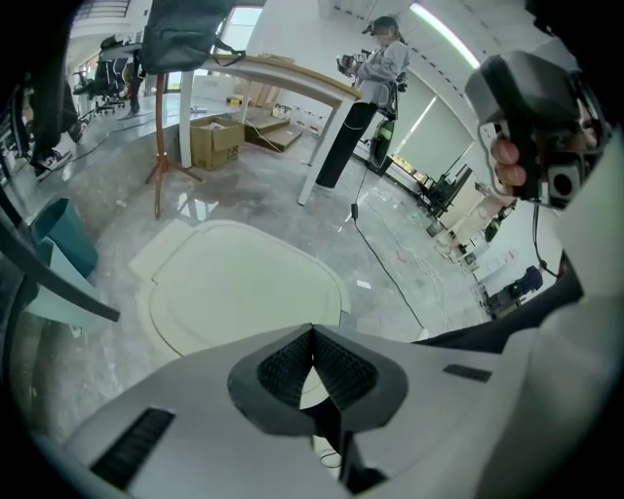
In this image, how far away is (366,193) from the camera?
1.716 m

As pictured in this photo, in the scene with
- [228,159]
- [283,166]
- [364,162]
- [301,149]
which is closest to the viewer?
[228,159]

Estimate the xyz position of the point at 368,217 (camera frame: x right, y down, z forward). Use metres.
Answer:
(0.543, -0.322, 1.322)

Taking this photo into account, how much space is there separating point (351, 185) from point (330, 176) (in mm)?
652

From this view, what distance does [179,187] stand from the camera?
0.706 meters

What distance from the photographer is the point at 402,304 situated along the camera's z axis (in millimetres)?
818

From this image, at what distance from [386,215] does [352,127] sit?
1027 millimetres

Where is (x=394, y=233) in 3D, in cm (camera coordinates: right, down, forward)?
(83.8, -18.4, 135.3)

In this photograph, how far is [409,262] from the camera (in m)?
1.151

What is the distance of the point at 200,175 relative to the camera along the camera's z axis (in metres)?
0.827

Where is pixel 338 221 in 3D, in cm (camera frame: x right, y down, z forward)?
(21.2, -22.7, 108.8)

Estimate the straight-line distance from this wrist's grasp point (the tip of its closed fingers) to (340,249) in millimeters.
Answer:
826

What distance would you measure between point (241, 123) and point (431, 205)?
13.051 ft

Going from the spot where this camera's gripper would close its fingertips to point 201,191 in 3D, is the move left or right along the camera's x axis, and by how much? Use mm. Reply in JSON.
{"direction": "left", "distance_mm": 690}

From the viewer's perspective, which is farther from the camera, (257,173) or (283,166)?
(283,166)

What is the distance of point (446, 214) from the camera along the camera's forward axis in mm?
2747

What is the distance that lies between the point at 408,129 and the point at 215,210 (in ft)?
13.309

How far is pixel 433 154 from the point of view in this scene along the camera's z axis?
2563 mm

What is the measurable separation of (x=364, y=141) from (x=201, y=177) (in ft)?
11.253

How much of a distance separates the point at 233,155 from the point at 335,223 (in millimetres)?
1056

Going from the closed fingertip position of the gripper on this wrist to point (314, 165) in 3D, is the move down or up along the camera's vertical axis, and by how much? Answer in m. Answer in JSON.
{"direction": "up", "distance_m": 0.580}

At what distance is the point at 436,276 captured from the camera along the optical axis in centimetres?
121.9

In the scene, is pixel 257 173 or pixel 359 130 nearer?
pixel 359 130

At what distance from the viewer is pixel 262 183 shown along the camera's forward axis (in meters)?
1.027

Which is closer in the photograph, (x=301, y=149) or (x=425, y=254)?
(x=425, y=254)

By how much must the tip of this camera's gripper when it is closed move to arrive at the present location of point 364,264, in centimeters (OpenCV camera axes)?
(33.3, 2.9, 79.6)

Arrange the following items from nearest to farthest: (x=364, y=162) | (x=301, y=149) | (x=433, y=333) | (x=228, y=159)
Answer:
(x=433, y=333)
(x=228, y=159)
(x=301, y=149)
(x=364, y=162)
